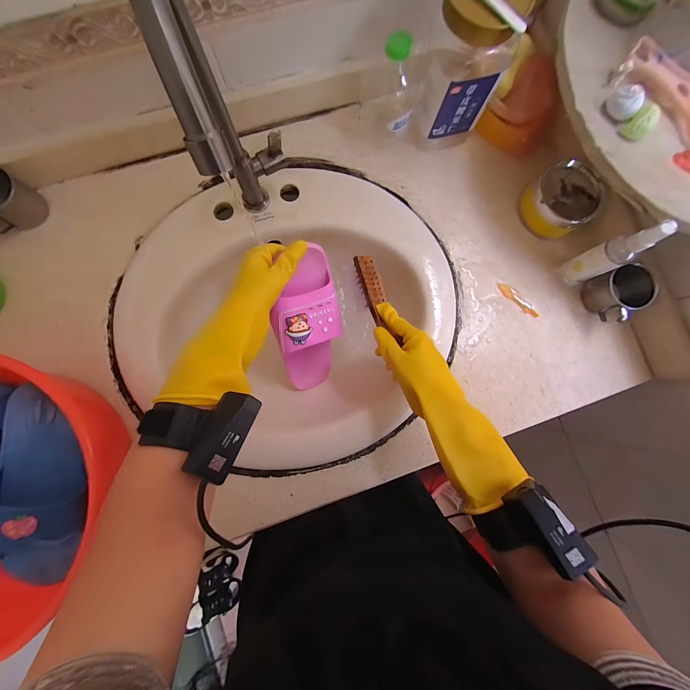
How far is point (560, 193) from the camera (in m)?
0.428
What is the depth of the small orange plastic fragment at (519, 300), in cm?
46.1
